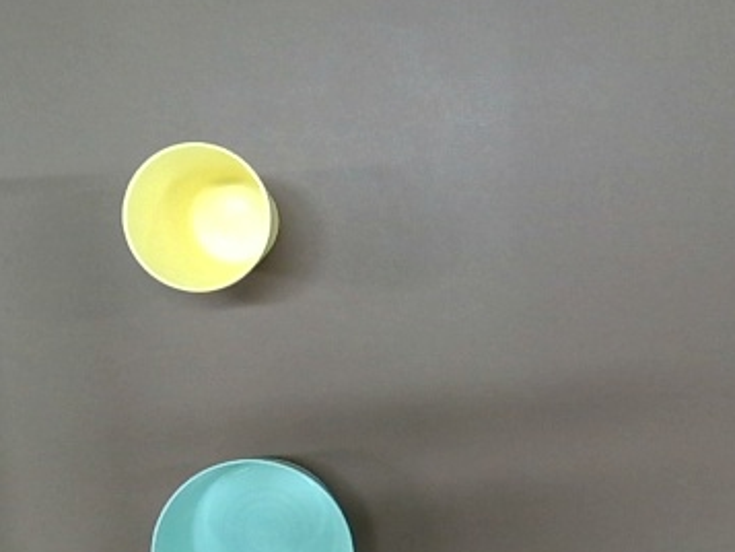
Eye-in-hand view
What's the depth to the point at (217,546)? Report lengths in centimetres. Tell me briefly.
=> In camera coordinates, the point at (217,546) has a depth of 52.1 centimetres.
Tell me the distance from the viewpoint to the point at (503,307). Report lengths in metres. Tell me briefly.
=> The depth of the point at (503,307) is 0.498 metres.
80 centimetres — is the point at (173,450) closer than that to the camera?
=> yes
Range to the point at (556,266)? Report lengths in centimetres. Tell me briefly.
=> The point at (556,266) is at a depth of 49.4 centimetres.
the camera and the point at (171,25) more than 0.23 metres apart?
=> yes
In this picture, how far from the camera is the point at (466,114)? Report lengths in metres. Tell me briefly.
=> The point at (466,114) is at a depth of 0.492 metres.
